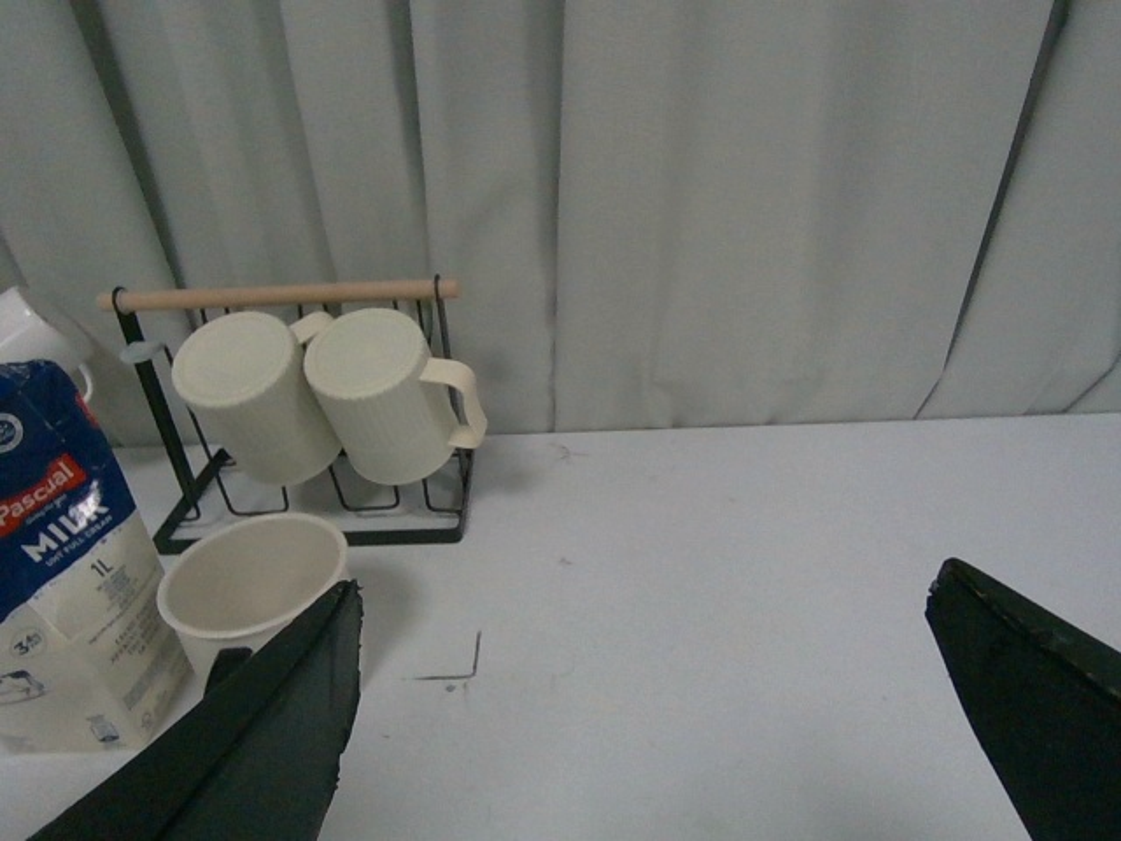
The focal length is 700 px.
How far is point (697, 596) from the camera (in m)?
0.460
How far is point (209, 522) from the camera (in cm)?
53.0
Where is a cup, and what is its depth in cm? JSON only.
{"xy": [256, 570], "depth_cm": 40.8}
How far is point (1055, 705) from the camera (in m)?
0.077
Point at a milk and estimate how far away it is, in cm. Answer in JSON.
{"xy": [69, 563], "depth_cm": 31.6}
